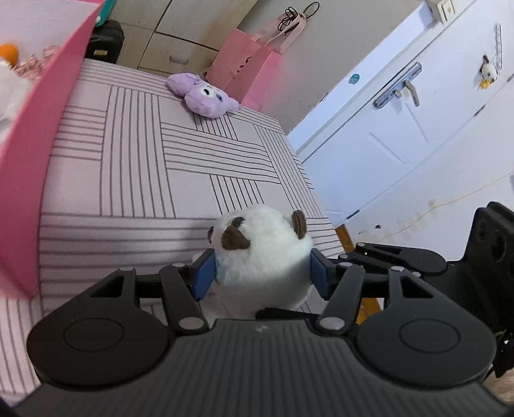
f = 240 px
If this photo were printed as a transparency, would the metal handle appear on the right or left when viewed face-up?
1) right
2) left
1
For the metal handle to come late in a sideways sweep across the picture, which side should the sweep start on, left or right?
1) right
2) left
2
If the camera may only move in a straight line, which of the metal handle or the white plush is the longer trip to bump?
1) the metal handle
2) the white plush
1
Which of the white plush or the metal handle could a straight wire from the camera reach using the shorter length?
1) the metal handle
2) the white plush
2
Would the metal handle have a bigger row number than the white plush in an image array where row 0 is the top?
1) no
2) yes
1
